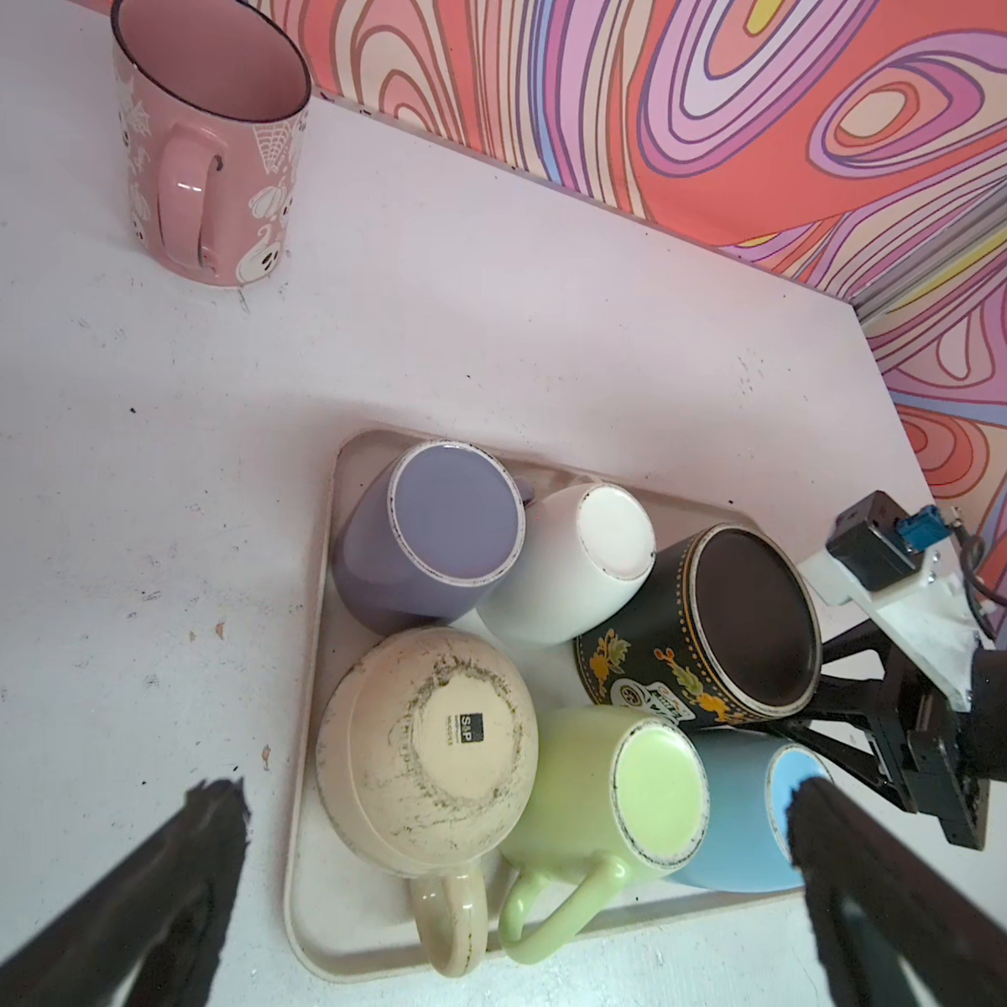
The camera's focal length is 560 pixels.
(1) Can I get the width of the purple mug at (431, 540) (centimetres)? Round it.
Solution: 7 cm
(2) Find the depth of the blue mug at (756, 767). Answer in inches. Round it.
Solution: 12 in
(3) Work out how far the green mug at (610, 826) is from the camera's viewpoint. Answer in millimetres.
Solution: 239 mm
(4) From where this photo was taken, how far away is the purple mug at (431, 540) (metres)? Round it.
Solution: 0.27 m
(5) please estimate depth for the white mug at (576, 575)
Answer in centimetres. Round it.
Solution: 29 cm
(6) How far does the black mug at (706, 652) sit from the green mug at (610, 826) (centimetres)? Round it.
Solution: 9 cm
